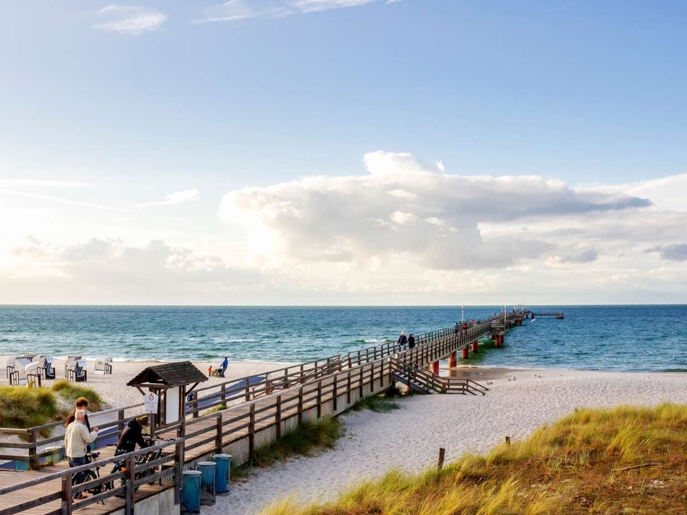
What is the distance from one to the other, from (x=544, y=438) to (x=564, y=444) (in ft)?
2.09

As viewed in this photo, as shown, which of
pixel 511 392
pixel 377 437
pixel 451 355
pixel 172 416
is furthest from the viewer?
pixel 451 355

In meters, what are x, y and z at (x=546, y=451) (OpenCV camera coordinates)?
(4.75, 4.54, 15.17)

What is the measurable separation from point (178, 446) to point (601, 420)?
44.0 ft

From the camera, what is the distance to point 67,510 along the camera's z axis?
29.1ft

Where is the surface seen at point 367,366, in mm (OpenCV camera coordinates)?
(1062, 4773, 28187)

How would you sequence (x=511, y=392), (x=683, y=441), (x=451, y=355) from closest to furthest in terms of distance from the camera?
(x=683, y=441) → (x=511, y=392) → (x=451, y=355)

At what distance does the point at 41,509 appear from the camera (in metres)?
9.79

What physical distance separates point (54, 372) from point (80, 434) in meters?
25.7

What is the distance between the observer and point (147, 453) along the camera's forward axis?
36.4 feet

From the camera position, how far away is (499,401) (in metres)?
27.7

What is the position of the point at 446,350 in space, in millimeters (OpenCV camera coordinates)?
(7210, 6504, 45275)

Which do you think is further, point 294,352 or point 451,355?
point 294,352

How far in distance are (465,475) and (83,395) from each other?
15918 mm

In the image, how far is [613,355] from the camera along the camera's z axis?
62152 millimetres

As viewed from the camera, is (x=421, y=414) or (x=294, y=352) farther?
(x=294, y=352)

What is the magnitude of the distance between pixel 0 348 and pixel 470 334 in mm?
47624

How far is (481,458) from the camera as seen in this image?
47.9 ft

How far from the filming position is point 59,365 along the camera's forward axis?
149 ft

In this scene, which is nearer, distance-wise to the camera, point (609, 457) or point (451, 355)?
point (609, 457)

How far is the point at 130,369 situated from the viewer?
4462 cm

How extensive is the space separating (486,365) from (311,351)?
23.6 m

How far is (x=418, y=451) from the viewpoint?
18.0 metres
